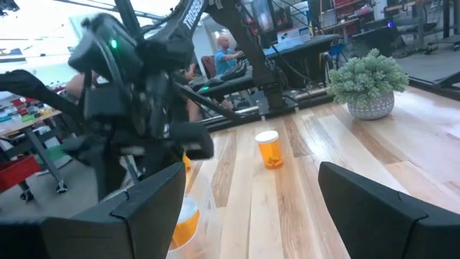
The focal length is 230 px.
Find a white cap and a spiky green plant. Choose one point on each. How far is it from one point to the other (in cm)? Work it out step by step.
White cap: pixel (266, 137), depth ≈ 45.4 cm
Spiky green plant: pixel (371, 75), depth ≈ 45.1 cm
Gap across the image ≈ 23.7 cm
Depth gap = 45.4 - 45.1 = 0.3 cm
Straight-line distance = √(gap across the image² + depth gap²) = √(23.7² + 0.3²) = 23.7 cm
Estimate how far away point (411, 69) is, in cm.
326.6
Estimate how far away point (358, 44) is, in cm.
402.4
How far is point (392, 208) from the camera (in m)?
0.064
